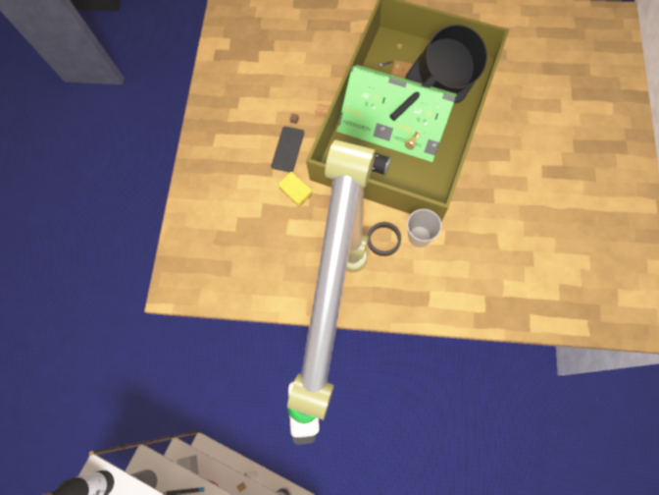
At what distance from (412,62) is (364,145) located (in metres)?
0.33

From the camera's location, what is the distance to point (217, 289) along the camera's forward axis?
52.28 inches

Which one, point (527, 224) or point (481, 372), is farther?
point (481, 372)

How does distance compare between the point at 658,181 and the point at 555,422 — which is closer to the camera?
the point at 658,181

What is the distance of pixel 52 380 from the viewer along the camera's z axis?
6.743ft

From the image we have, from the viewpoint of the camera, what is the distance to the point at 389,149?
4.692 feet

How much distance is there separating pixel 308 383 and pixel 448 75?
101.7cm

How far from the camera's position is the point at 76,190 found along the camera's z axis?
7.638 ft

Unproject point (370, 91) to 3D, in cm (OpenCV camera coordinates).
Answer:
(11.4, -43.4, 133.8)

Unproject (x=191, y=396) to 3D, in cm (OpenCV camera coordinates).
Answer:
(-57.6, 62.2, 200.8)

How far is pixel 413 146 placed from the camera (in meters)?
1.31

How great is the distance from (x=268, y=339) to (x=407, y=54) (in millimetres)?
1252

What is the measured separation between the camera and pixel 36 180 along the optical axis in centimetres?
235.5

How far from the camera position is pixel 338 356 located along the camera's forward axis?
2.03 meters

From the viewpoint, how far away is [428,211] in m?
1.27

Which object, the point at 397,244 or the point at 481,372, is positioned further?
the point at 481,372

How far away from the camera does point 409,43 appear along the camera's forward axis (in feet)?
5.06

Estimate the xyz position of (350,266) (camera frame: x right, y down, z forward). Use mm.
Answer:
(58, 52, 1293)

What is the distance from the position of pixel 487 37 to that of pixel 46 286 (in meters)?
2.08

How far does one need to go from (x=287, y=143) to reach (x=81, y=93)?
164.1 centimetres

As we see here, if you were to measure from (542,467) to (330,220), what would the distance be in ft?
5.38
